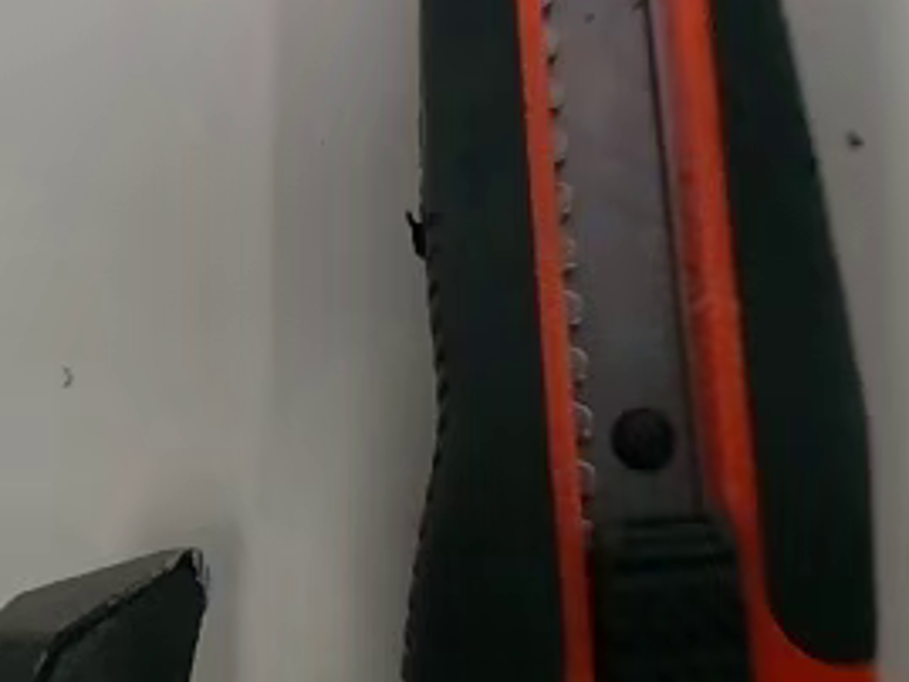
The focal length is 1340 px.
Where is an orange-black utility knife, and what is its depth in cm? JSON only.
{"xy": [643, 626], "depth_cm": 9.9}
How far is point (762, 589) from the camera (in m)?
0.10
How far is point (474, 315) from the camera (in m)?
0.10
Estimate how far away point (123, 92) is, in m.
0.12
